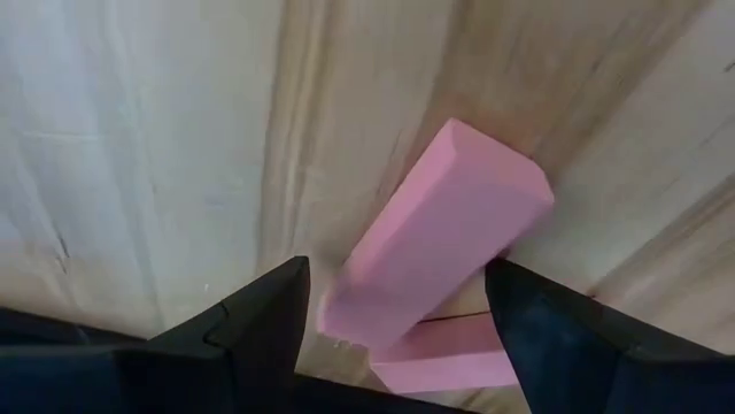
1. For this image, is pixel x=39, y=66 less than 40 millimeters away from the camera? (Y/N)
N
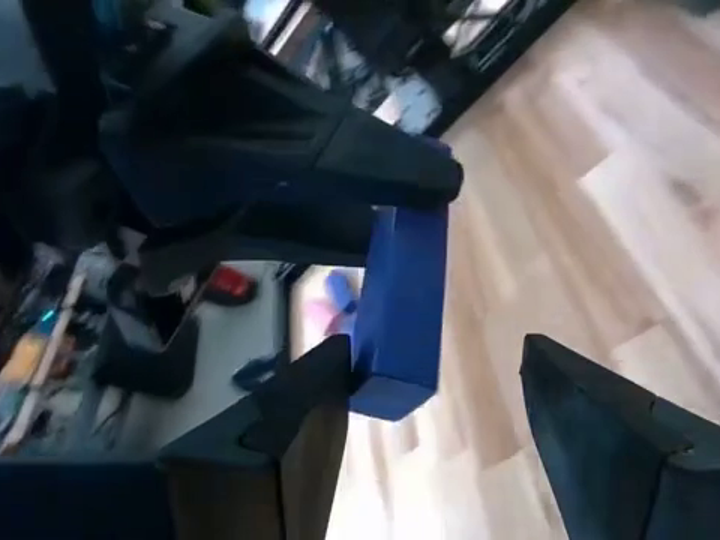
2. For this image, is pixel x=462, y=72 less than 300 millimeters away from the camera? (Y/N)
N
